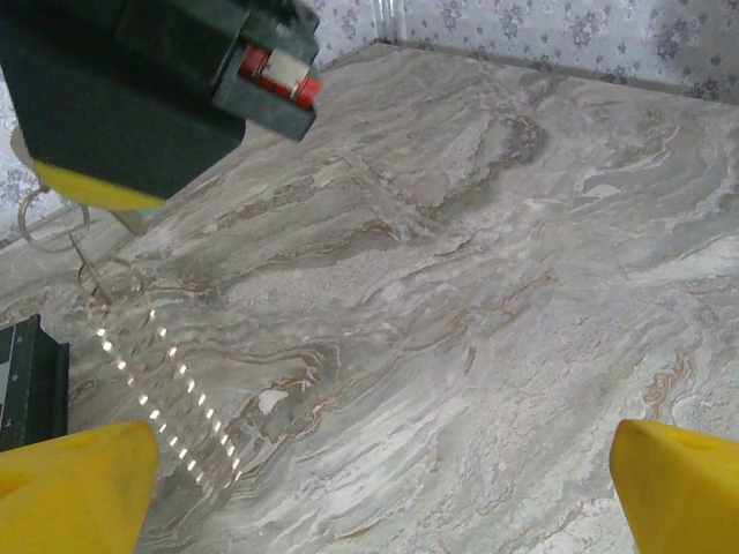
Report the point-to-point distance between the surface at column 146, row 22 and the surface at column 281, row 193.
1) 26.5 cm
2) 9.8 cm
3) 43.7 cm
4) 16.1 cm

3

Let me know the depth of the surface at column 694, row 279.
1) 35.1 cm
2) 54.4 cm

1

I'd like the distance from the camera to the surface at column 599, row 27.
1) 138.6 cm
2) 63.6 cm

2

